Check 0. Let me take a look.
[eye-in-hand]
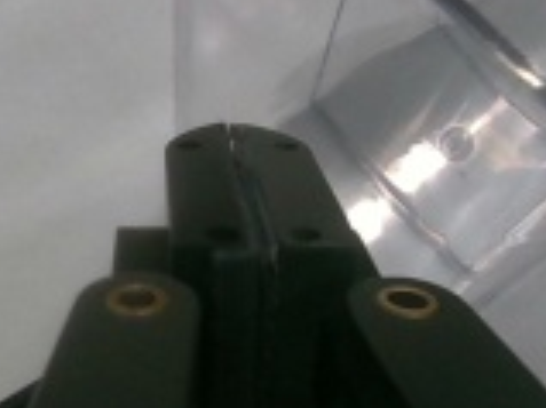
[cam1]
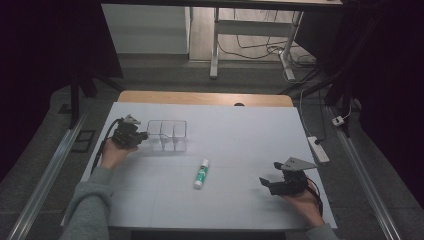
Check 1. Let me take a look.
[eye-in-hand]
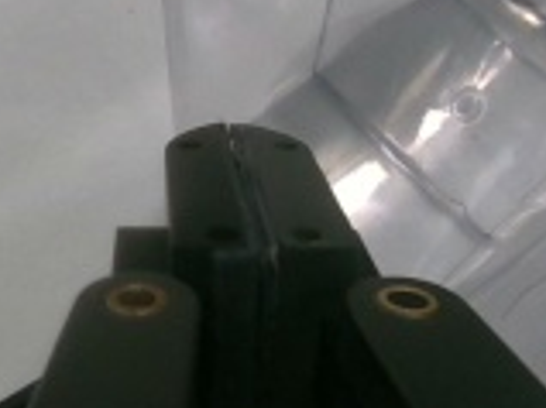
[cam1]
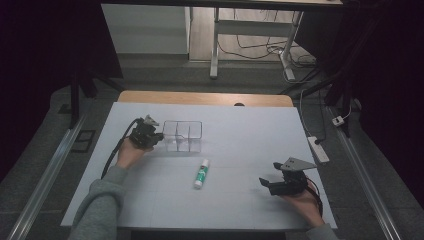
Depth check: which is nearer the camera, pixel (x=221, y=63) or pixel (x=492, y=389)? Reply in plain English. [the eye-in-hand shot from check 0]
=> Pixel (x=492, y=389) is nearer the lens.
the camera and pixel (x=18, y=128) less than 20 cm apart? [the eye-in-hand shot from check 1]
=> Yes.
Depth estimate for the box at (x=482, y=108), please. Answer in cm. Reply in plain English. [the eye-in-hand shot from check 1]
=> Close to 17.2 cm.
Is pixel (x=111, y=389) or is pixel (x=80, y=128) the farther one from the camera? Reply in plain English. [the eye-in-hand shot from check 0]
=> Pixel (x=80, y=128), it's more distant.
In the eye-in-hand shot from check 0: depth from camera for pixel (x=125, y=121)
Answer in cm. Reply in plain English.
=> It's roughly 17.0 cm from the lens.
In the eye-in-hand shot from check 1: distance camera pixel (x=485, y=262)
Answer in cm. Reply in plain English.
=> 15.7 cm, roughly.
